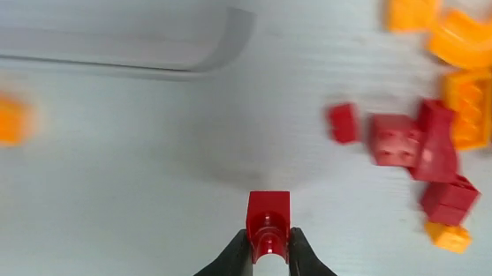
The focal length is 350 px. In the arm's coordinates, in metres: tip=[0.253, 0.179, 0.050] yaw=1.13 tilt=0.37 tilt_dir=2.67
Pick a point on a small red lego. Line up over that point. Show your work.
Small red lego: at (268, 221)
Going straight down, the gripper lands at: (273, 204)
Offset right in the image ≈ -0.001 m
Offset up in the image ≈ 0.012 m (measured parallel to the ground, though from here the point appears below the landing spot)
Image right, in the arm's axes = (cos(yaw), sin(yaw)) = (cos(1.13), sin(1.13)) = (0.427, 0.904)
Image up, in the arm's axes = (-sin(yaw), cos(yaw)) = (-0.904, 0.427)
Move = offset right × image right + offset up × image up = -0.001 × (0.427, 0.904) + 0.012 × (-0.904, 0.427) = (-0.011, 0.004) m
Target = tip + move = (0.253, 0.179) + (-0.011, 0.004) = (0.242, 0.183) m
Distance to move = √((-0.011)² + 0.004²) = 0.012 m
Lined up before moving (within 0.02 m)? 0.012 < 0.02, so yes
